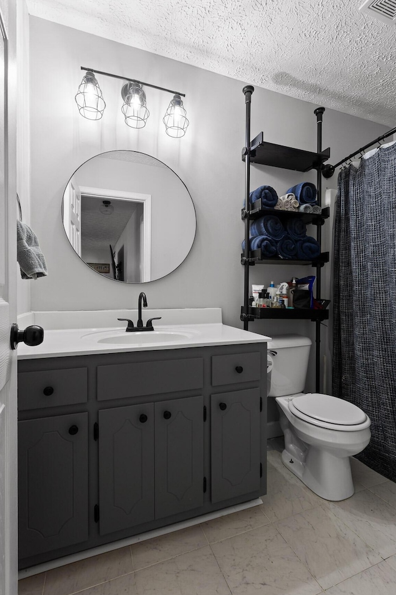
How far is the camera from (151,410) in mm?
1279

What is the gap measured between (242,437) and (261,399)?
199 mm

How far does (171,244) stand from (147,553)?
152cm

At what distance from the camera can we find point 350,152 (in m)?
2.44

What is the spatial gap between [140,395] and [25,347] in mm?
487

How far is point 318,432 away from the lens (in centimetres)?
154

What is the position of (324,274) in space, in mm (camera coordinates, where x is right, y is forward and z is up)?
(980, 2355, 177)

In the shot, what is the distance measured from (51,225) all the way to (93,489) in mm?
1280

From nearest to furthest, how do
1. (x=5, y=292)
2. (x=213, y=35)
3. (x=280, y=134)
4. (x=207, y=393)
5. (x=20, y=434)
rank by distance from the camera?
(x=5, y=292), (x=20, y=434), (x=207, y=393), (x=213, y=35), (x=280, y=134)

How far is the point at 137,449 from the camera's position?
1256 mm

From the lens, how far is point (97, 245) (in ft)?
5.63

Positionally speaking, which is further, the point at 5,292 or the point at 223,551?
the point at 223,551

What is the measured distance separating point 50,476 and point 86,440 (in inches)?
6.6

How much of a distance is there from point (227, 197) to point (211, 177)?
0.17 metres

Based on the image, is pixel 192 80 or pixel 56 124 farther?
pixel 192 80

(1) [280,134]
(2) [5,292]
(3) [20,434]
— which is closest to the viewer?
(2) [5,292]

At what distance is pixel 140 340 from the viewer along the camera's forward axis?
1622mm

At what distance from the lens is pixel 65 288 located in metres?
1.67

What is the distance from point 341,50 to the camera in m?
1.81

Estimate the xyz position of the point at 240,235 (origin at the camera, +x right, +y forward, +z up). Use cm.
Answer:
(29, 207, 42)

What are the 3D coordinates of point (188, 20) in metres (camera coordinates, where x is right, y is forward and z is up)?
(-0.05, 1.62, 1.48)

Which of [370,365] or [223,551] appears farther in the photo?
[370,365]

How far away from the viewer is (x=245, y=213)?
6.51ft
